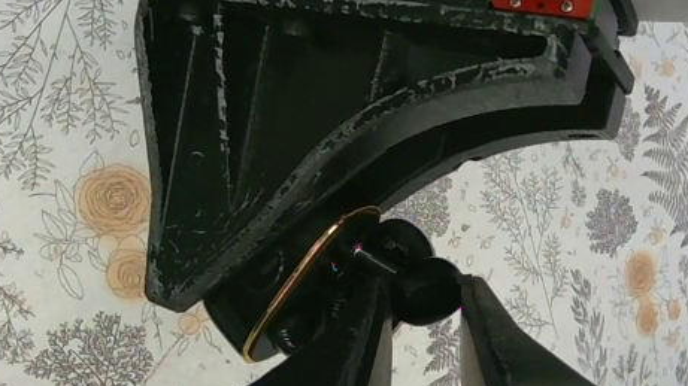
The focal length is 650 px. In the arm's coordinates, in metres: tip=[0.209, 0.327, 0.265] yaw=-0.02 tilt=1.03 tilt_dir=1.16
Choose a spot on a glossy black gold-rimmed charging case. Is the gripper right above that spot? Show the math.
Glossy black gold-rimmed charging case: at (297, 307)
Spot straight below the gripper: (424, 289)
Offset right in the image ≈ -0.021 m
Offset up in the image ≈ -0.005 m
Image right, in the arm's axes = (cos(yaw), sin(yaw)) = (cos(-0.02), sin(-0.02)) = (1.000, -0.020)
Image up, in the arm's axes = (-sin(yaw), cos(yaw)) = (0.020, 1.000)
Move = offset right × image right + offset up × image up = -0.021 × (1.000, -0.020) + (-0.005) × (0.020, 1.000) = (-0.021, -0.005) m
Goal = tip + move = (0.209, 0.327) + (-0.021, -0.005) = (0.188, 0.322) m
Length of the move = √((-0.021)² + (-0.005)²) = 0.022 m
Lined up (within 0.02 m)? 0.022 ≥ 0.02, so no
